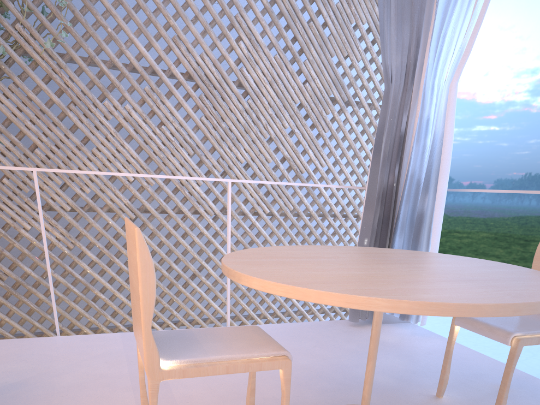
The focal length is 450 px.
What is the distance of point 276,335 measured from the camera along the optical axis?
150cm

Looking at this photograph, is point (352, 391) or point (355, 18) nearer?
point (352, 391)

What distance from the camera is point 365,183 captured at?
12.5 ft

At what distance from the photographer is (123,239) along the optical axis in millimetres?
4247

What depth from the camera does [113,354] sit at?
1242mm

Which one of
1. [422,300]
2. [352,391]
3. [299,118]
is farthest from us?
[299,118]

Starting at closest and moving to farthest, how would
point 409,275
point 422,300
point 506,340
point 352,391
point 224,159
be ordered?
point 422,300, point 409,275, point 506,340, point 352,391, point 224,159

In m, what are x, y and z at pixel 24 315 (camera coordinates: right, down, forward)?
(-1.51, 0.65, 2.72)

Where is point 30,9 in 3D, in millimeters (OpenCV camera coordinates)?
(-1207, -899, 2811)

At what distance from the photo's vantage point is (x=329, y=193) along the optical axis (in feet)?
16.2

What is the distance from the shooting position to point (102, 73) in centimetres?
301

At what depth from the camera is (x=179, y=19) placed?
14.4 feet

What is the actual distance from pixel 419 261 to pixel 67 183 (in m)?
2.44

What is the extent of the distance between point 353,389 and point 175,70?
2503mm

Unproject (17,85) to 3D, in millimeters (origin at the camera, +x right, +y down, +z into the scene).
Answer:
(-1324, -566, 2776)

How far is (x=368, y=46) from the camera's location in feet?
12.3

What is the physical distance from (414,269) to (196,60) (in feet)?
8.65

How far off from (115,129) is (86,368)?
2.12 metres

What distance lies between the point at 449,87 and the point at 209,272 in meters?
2.11

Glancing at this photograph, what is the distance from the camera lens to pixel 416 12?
1.68 meters

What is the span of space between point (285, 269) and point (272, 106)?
2767 mm

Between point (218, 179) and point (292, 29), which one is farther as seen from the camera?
point (292, 29)

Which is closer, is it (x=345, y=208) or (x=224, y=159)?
(x=224, y=159)
